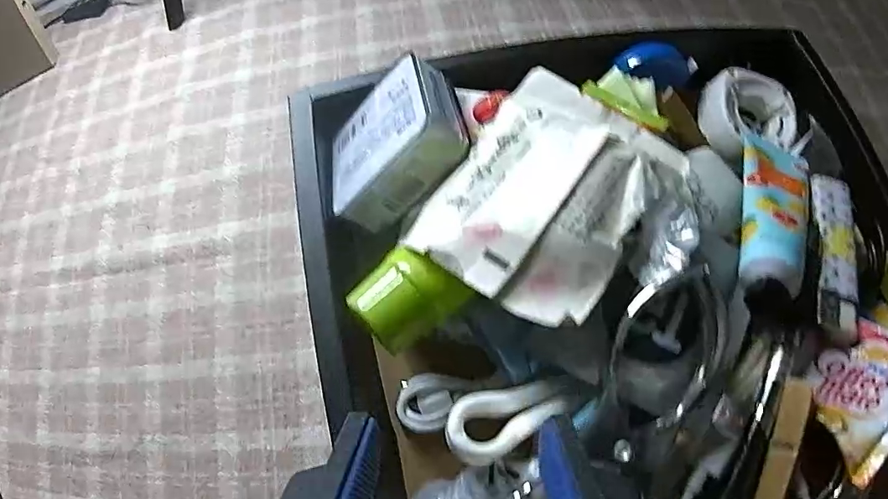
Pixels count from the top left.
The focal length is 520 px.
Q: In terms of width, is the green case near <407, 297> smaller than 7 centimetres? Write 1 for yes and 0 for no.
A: 1
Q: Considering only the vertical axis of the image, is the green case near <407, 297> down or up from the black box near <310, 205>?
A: down
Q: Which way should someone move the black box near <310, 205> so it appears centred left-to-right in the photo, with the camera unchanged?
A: right
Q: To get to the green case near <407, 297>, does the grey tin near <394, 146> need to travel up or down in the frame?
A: down
